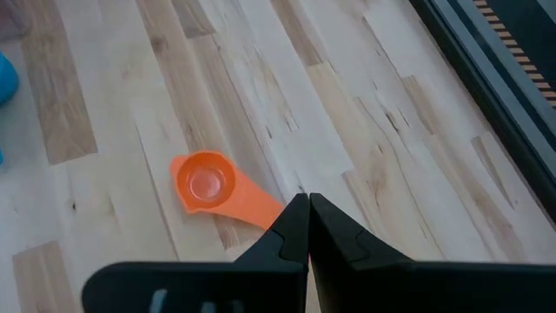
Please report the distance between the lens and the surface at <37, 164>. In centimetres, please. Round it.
Roughly 28 centimetres.
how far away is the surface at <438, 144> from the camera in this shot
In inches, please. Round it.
It's roughly 15 inches from the lens.
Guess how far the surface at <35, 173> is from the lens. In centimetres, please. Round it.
Around 28 centimetres.
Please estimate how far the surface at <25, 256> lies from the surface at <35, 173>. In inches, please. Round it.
The distance is about 3 inches.
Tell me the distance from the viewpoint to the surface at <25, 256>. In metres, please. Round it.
It's about 0.26 metres away.
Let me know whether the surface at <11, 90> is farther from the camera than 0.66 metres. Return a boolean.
False
